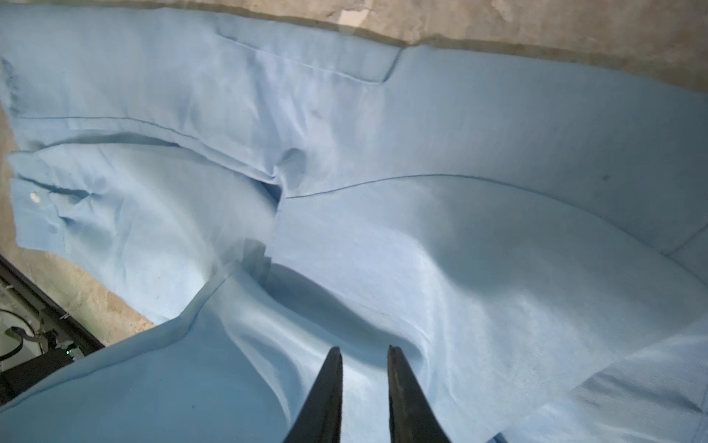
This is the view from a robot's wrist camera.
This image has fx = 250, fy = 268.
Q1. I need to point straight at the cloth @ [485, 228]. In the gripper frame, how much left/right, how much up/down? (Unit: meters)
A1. 0.064m to the right, 0.026m up

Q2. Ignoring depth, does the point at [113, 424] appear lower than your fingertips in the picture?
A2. yes

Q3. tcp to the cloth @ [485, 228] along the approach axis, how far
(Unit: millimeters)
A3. 49mm

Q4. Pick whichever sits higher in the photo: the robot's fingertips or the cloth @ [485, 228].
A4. the cloth @ [485, 228]

